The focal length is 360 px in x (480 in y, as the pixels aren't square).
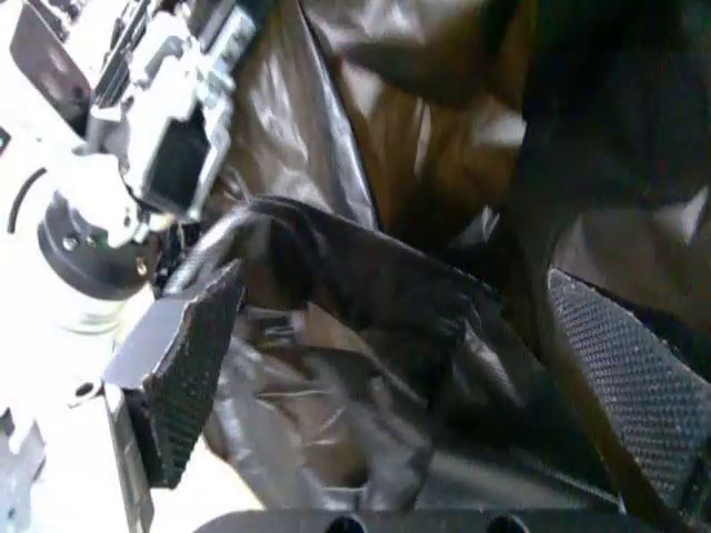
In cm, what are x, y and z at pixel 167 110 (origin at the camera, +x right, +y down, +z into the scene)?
(-8.7, -5.5, 16.8)

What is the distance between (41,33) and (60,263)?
90mm

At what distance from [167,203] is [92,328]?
10.5 centimetres

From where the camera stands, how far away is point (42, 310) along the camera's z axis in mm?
220

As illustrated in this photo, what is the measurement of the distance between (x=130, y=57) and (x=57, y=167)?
5.7 centimetres

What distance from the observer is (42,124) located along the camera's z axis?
0.535 feet

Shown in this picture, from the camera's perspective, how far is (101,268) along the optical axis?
0.211 metres

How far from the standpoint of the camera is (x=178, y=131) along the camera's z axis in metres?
0.174

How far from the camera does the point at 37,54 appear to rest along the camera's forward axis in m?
0.164

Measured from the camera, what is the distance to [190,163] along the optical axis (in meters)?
0.184

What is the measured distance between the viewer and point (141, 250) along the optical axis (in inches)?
8.66

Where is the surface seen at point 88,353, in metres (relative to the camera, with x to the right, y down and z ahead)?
(-0.183, 0.045, 0.246)

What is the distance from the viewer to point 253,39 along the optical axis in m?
0.181

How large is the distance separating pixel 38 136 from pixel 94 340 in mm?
117

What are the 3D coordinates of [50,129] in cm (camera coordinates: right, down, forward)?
(-14.0, -4.8, 16.6)

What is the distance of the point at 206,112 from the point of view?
17.7 centimetres
